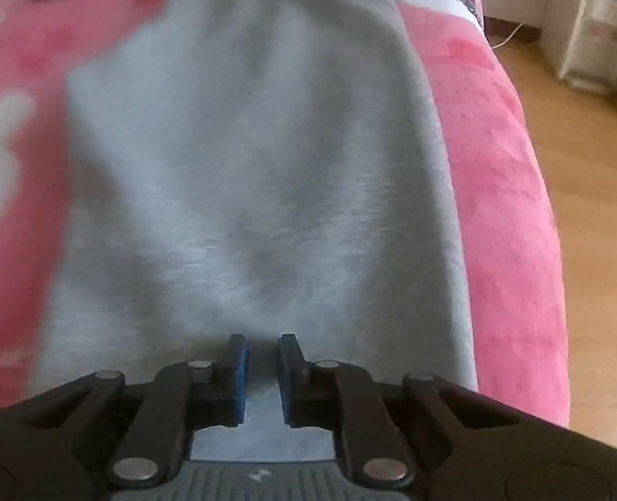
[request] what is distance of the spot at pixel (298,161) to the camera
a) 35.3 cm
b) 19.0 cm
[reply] b) 19.0 cm
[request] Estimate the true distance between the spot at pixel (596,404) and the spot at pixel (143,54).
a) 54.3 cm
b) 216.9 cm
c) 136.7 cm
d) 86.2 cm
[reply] d) 86.2 cm
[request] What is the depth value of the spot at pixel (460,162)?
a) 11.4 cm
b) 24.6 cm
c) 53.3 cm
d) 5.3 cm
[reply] b) 24.6 cm
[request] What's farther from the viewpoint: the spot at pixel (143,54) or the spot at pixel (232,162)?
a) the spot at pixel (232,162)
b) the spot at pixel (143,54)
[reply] b) the spot at pixel (143,54)
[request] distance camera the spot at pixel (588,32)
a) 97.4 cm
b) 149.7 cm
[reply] a) 97.4 cm
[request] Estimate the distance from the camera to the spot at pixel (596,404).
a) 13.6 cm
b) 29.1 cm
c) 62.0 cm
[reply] c) 62.0 cm
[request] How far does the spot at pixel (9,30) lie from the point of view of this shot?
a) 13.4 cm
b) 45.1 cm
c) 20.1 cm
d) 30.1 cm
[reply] b) 45.1 cm
